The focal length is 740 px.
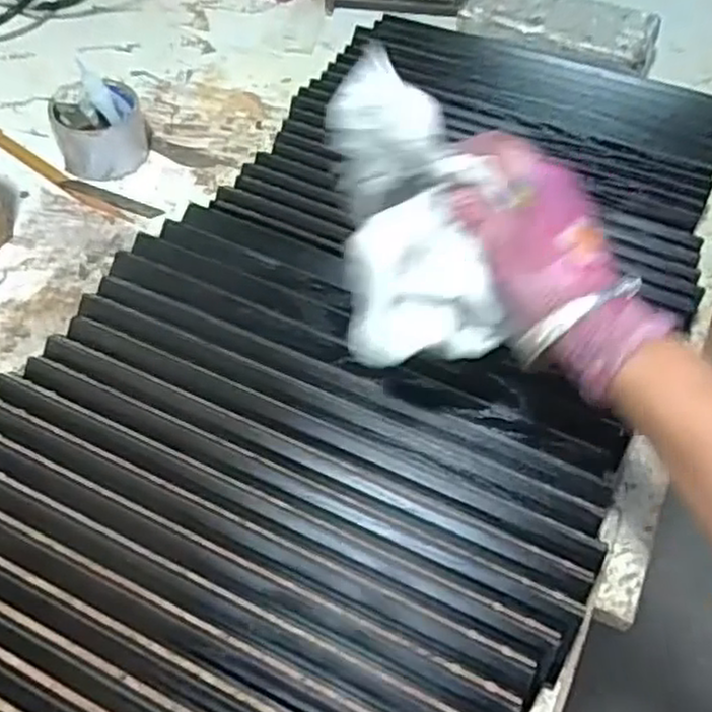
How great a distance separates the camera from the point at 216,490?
1.507 feet

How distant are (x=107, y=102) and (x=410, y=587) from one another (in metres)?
0.540

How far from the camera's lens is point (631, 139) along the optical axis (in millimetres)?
721

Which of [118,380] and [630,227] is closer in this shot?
[118,380]

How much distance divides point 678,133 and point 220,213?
45.3cm

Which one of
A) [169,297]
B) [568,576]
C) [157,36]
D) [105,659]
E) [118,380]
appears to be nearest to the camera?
[105,659]

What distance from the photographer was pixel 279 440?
19.05 inches

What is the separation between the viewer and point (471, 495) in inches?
18.12

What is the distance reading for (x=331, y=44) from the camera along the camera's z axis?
883 millimetres

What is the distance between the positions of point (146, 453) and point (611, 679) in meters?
1.067

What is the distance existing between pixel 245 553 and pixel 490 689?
0.155 m

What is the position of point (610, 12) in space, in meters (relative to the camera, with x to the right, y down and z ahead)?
(0.283, -0.382, 0.823)

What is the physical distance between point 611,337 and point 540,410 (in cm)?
18.1

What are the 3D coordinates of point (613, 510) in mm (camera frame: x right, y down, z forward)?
(177, 106, 509)

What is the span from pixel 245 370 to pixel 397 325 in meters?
0.152

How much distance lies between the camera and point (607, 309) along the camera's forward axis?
1.120 feet

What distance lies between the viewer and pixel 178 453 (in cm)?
47.3

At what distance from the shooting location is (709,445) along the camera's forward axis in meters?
0.315

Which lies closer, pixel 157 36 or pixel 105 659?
pixel 105 659

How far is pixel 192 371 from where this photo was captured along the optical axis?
0.512m

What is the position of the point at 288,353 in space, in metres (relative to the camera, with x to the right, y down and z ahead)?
(-0.048, -0.002, 0.528)

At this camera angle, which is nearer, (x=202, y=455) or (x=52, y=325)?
(x=202, y=455)

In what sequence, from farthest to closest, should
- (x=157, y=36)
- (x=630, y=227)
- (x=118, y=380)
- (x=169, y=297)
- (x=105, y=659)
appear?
(x=157, y=36), (x=630, y=227), (x=169, y=297), (x=118, y=380), (x=105, y=659)
